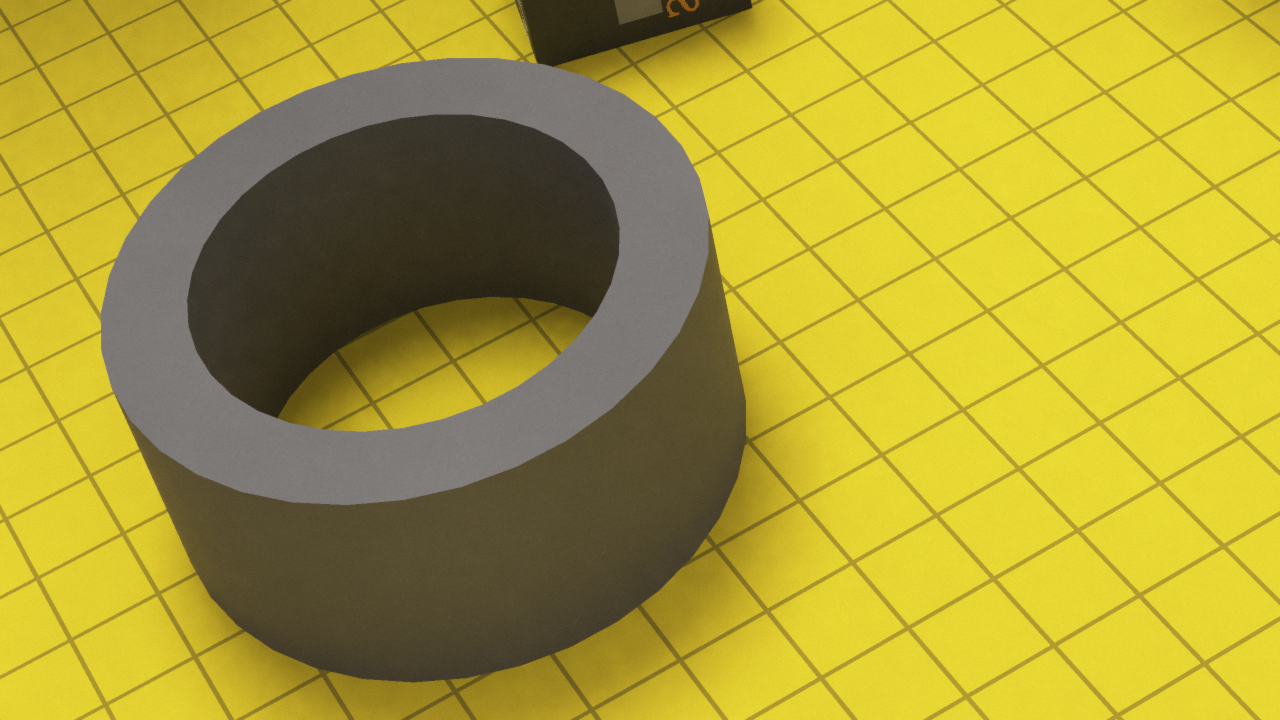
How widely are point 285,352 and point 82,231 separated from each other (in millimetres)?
72

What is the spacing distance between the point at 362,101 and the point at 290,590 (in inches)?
3.80

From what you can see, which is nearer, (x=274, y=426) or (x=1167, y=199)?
(x=274, y=426)

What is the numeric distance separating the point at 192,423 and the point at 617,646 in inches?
3.20

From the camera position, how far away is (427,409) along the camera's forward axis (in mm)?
504

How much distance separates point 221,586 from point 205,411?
3.8cm

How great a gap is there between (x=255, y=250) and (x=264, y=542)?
2.74 inches

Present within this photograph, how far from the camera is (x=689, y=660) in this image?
17.90 inches

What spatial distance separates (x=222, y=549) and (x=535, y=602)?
0.05 meters

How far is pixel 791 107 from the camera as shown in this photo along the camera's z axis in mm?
545

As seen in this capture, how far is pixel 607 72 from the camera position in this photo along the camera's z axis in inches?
22.10

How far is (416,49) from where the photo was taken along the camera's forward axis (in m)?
0.58

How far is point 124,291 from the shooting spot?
46.8cm

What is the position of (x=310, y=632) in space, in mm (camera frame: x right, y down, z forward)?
(-56, 46, 458)

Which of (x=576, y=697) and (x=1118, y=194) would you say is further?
(x=1118, y=194)

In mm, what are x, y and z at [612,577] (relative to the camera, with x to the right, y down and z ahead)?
(-5, 37, 455)

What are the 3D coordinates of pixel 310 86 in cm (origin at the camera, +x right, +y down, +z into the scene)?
(-7.0, -5.8, 57.4)

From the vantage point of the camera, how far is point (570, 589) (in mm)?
451

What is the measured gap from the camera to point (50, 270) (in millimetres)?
548

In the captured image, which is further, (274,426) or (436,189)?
(436,189)

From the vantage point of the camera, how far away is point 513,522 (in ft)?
1.43
